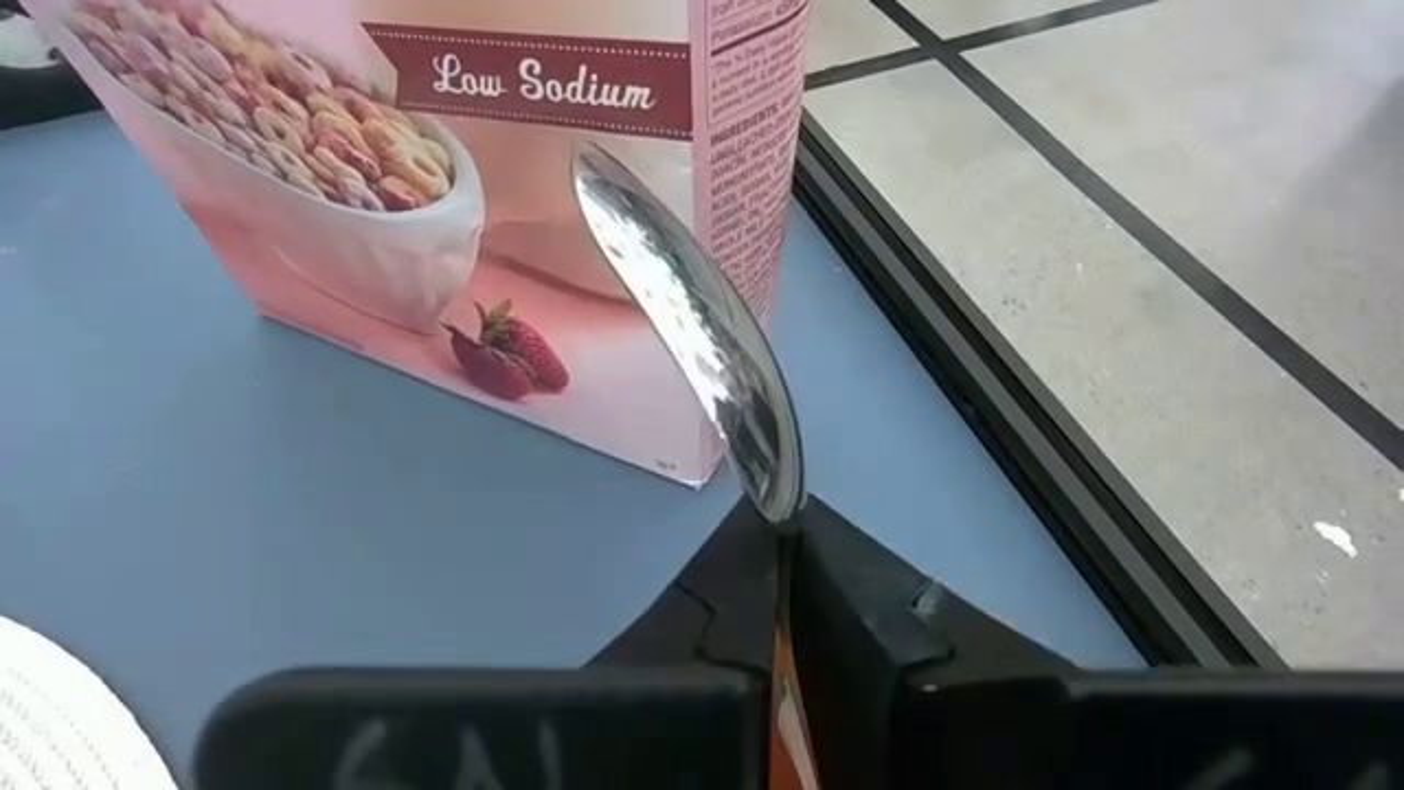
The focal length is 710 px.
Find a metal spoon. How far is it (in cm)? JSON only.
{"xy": [692, 319], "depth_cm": 9.4}
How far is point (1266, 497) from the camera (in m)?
1.115
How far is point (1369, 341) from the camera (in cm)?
129.7
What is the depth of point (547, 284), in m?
0.170
